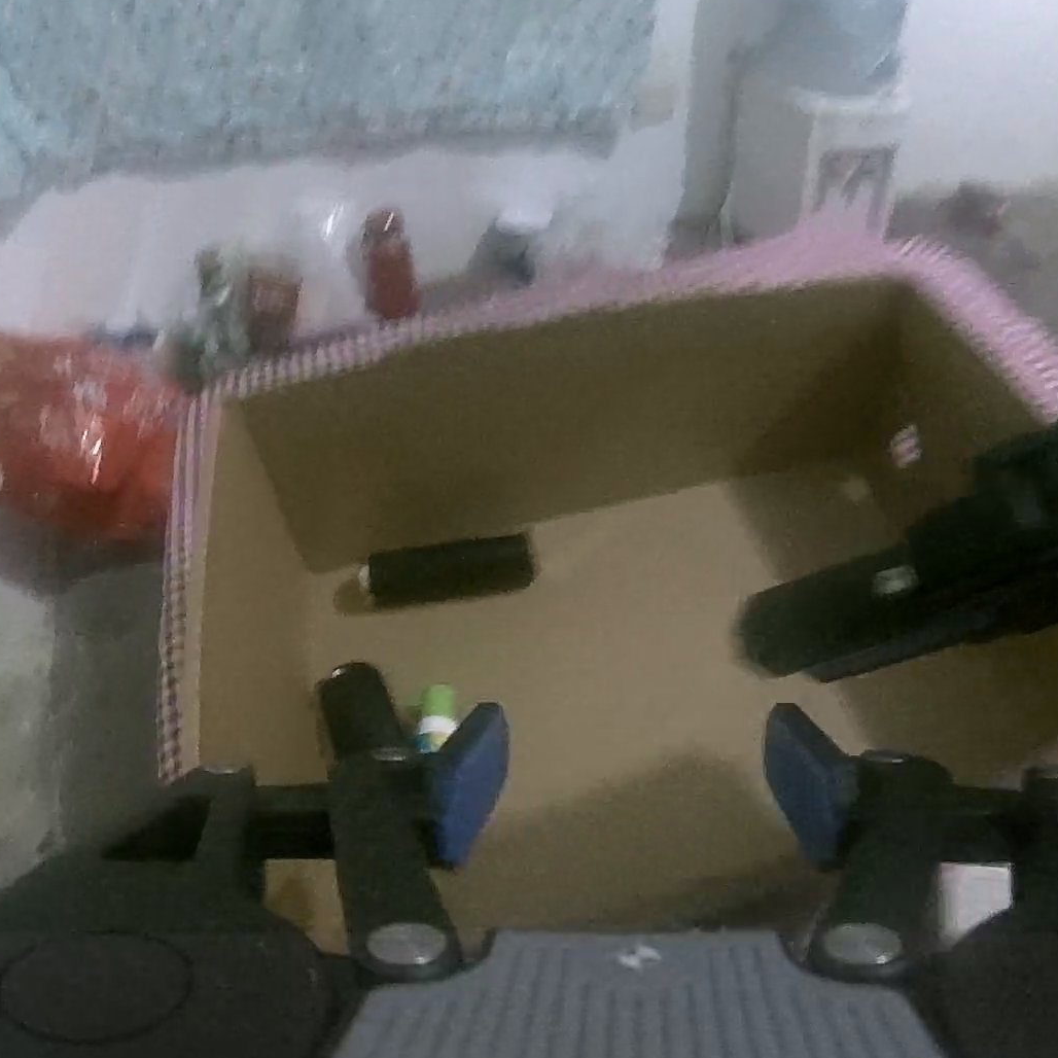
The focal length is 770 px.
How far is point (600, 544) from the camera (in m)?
0.371
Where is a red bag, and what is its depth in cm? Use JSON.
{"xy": [68, 447], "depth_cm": 72.4}
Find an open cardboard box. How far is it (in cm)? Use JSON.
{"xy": [587, 383], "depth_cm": 32.9}
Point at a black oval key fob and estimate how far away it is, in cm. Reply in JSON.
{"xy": [350, 698], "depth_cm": 29.7}
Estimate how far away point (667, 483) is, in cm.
38.8
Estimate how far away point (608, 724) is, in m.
0.310
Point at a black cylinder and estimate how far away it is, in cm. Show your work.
Location: (450, 567)
Edges: (362, 584), (535, 559)
Size in the image = √((535 - 362)² + (584 - 559)²) = 175 px
True size ≈ 8.1 cm
Distance = focal length · true size / size in the image = 770 · 8.1 / 175 = 35.6 cm
